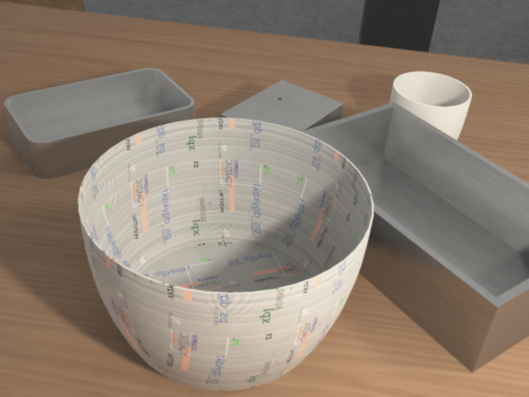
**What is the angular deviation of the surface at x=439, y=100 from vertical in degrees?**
3

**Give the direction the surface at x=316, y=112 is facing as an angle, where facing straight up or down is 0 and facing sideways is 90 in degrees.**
0

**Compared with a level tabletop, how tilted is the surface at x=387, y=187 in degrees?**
0

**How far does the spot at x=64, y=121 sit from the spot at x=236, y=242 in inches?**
11.5

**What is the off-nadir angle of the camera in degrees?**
54

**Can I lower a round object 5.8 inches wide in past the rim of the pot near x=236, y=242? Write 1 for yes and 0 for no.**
1

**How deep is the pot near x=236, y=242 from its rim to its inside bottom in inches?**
4.6

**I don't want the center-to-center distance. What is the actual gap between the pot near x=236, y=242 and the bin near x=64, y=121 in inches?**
6.0

